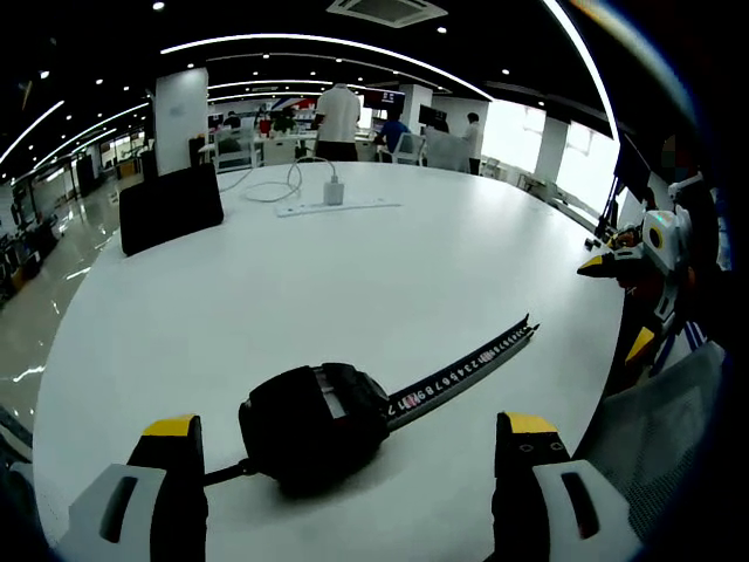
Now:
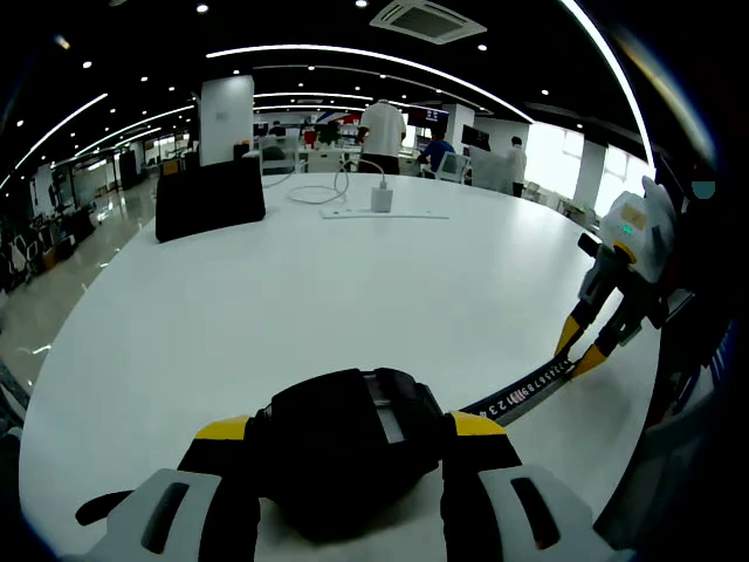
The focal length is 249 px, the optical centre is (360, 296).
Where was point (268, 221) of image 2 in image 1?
[227, 224]
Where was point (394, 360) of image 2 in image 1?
[354, 350]
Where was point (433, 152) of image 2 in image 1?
[389, 133]
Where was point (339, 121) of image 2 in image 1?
[295, 106]
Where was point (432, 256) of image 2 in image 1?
[386, 246]
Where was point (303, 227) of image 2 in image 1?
[262, 227]
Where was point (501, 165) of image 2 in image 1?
[458, 145]
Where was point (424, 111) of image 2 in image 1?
[380, 93]
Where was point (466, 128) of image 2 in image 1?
[423, 108]
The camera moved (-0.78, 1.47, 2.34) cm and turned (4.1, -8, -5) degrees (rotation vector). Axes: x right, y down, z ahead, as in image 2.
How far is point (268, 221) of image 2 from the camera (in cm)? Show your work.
Same point in image 1: (227, 224)
Lens distortion: too large to triangulate
Depth by eye ≈ 43.7 cm
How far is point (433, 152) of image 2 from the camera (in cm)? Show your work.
Same point in image 1: (389, 133)
Lens distortion: too large to triangulate
Depth by eye ≈ 289.9 cm
